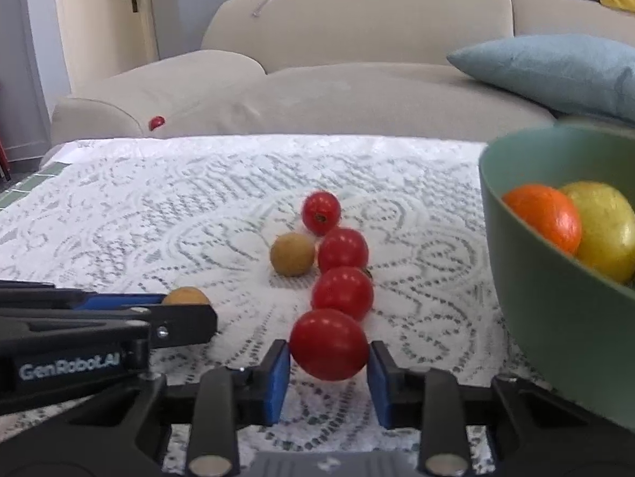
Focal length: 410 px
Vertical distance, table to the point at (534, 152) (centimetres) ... 7
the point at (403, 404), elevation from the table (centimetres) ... 6
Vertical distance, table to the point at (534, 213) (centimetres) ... 7
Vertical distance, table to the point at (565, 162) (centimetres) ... 6
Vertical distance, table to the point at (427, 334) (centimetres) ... 0
